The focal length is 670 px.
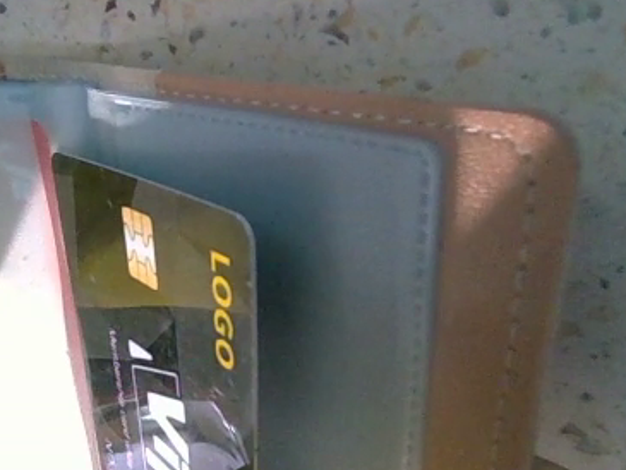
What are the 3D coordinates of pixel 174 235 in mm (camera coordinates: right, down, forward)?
(-20, 0, 96)

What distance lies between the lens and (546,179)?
82 mm

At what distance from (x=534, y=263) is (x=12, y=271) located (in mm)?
98

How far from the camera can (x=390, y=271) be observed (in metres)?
0.090

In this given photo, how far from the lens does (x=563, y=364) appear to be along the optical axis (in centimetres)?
9.3

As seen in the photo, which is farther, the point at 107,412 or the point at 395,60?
the point at 107,412

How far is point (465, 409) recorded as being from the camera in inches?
3.63

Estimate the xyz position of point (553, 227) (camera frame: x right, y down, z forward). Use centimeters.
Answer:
(2.8, -0.1, 8.3)

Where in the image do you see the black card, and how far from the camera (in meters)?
(177, 314), 0.099 meters

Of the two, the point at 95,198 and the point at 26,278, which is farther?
the point at 26,278

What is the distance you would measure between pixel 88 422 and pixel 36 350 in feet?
0.064

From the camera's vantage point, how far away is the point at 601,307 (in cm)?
8.8

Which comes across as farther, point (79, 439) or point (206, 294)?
point (79, 439)

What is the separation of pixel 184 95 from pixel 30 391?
3.32 inches

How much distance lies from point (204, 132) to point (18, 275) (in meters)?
0.058

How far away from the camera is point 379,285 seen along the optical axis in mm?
92

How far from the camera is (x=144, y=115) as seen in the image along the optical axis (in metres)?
0.103

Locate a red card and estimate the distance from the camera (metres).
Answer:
[55,220], 0.118 metres

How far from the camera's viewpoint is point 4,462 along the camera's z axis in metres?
0.166
